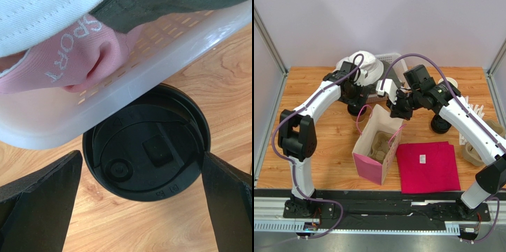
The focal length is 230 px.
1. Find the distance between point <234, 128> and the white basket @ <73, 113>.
Roughly 185 mm
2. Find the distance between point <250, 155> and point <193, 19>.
Roughly 197 mm
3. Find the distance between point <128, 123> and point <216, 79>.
Roughly 136 mm
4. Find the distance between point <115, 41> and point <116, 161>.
Roughly 73 mm
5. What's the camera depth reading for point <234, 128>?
Roughly 245 mm
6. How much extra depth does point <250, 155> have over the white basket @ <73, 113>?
Roughly 115 mm
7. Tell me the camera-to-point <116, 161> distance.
Roughly 149 mm
